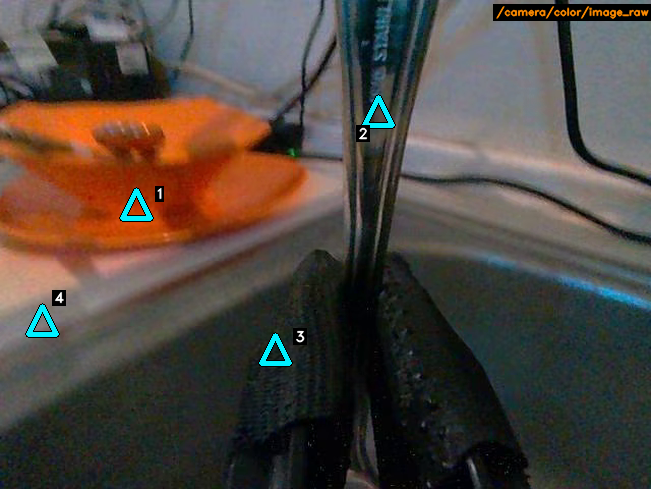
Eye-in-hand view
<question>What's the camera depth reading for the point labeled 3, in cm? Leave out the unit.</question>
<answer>6.6</answer>
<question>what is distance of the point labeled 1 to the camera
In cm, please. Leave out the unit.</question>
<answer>26.9</answer>
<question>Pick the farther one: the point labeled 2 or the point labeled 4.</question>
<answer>point labeled 4</answer>
